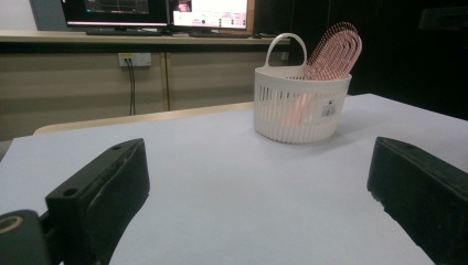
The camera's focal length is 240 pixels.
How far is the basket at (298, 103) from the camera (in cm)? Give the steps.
Actual size: about 13.7 cm
Edge pixels: (255, 79), (342, 103)
Apparent size = sqrt((342 - 255)^2 + (103 - 79)^2) = 90 px
Distance = focal length * actual size / apparent size = 240 * 13.7 / 90 = 36.5 cm
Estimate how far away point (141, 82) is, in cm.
140.5
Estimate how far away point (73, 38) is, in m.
1.143
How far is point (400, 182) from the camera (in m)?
0.078
